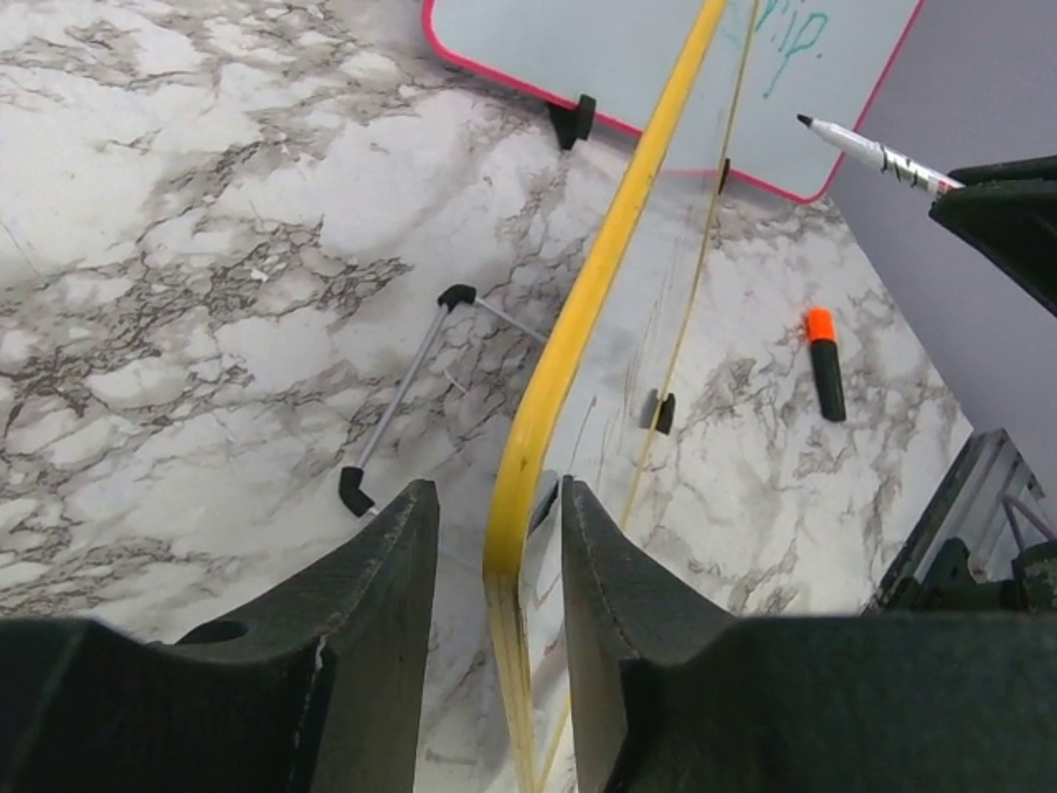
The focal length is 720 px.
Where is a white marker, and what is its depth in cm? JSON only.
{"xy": [857, 147], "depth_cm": 30.8}
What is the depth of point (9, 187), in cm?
31.3
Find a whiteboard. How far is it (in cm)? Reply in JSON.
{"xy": [562, 48], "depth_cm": 50.6}
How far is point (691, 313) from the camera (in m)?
0.563
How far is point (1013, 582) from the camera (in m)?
0.554
